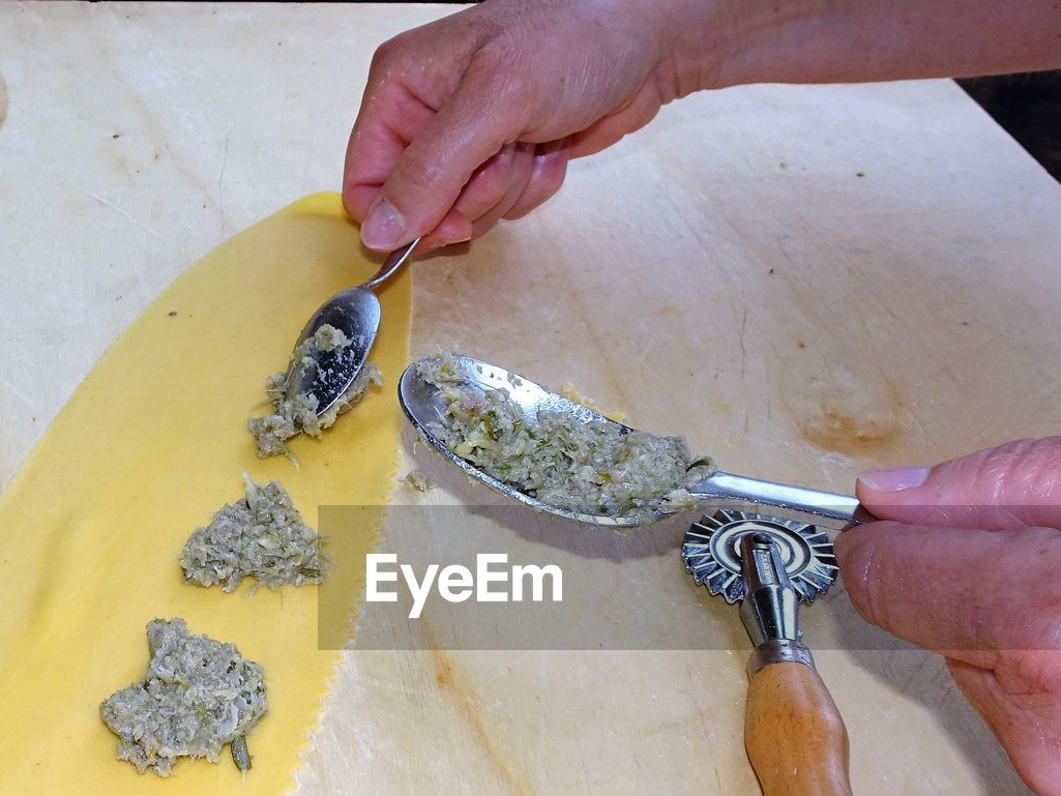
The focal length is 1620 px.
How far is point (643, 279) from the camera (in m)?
0.448
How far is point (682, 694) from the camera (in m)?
0.368
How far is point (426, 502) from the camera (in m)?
0.393
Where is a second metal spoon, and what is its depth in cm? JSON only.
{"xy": [548, 399], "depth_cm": 39.3}
